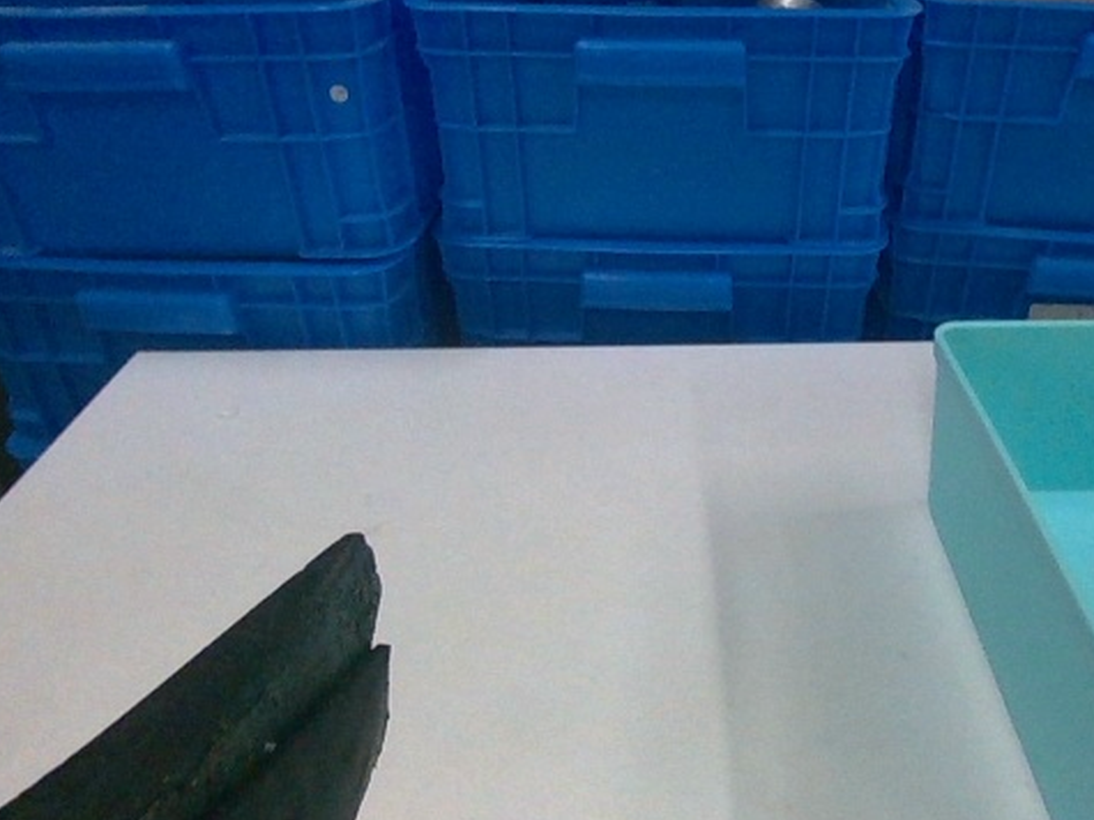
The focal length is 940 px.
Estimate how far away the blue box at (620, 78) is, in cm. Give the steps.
True span ≈ 28.5 cm
Edge pixels: (433, 76), (893, 82)
Span in the image = √((893 - 433)² + (82 - 76)²) = 460 px
Depth = focal length × true span / span in the image = 940 × 28.5 / 460 = 58.2 cm
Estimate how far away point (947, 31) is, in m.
0.595
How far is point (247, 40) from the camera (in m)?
0.520
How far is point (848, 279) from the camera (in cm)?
64.2
